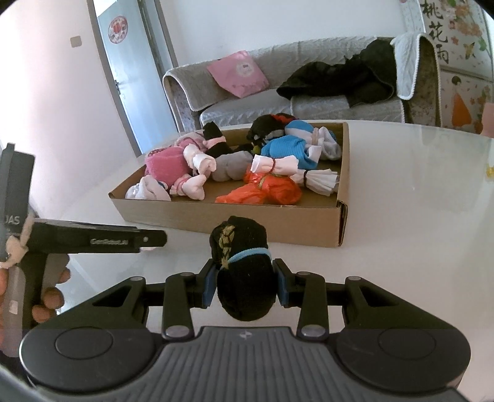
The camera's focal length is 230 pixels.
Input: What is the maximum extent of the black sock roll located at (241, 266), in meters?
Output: It comes to about 0.060 meters.
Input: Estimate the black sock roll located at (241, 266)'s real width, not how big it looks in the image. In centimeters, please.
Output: Somewhere near 2.9 centimeters.
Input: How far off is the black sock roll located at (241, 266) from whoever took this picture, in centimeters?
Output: I'd estimate 11.4 centimeters.
